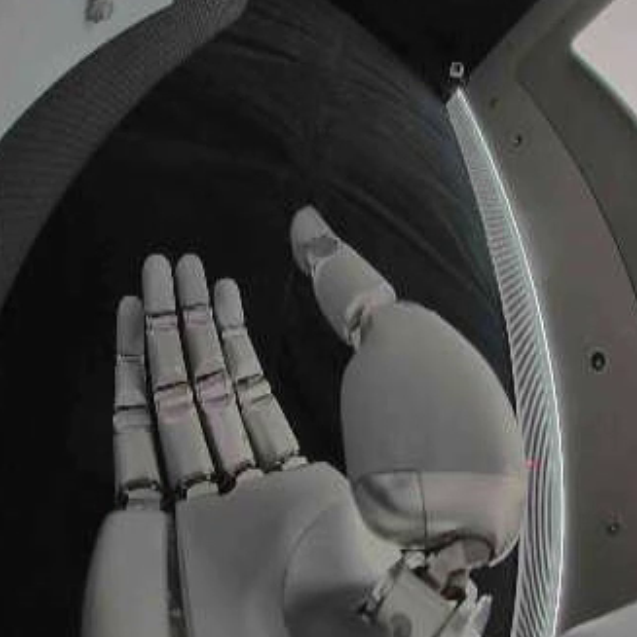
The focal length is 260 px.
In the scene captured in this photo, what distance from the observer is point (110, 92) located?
0.204 meters

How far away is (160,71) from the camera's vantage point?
0.980ft

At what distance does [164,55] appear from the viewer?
0.284 metres

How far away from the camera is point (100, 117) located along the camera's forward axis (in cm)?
20.9

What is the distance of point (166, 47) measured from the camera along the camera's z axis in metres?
0.276
